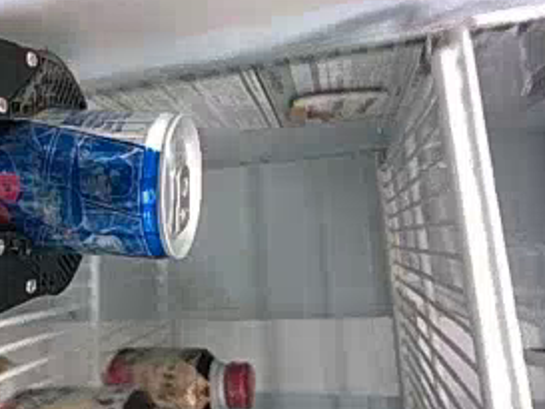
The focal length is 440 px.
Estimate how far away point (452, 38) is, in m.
0.19
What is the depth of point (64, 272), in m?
0.17
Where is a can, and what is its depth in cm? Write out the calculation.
Position in the image: (82, 180)
Endpoints: (28, 235), (33, 119)
Span in pixels = √((33 - 28)² + (235 - 119)²) = 116 px
Real span ≈ 3.7 cm
Depth = focal length × real span / span in pixels = 440 × 3.7 / 116 = 14.0 cm
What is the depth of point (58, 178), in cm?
13.2
